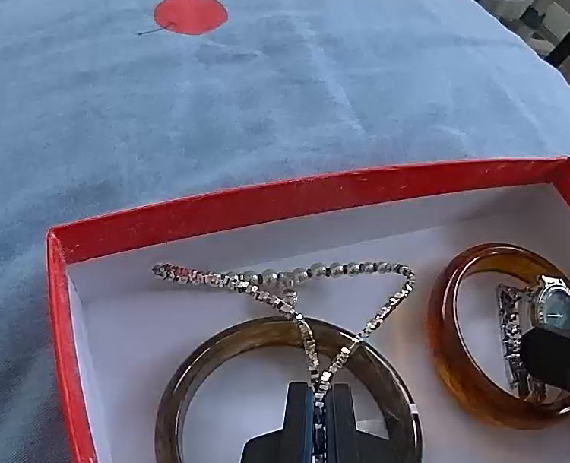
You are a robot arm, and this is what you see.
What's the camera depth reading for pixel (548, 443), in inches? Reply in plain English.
5.4 inches, roughly.
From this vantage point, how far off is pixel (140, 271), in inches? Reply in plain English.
Around 5.3 inches.
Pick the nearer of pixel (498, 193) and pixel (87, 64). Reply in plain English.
pixel (498, 193)
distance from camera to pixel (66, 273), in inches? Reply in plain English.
About 4.7 inches.
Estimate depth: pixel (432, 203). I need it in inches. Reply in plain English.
Looks like 6.6 inches.
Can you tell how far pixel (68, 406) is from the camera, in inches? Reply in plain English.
It's roughly 3.6 inches from the lens.
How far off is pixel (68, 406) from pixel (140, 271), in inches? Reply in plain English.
Looks like 2.1 inches.
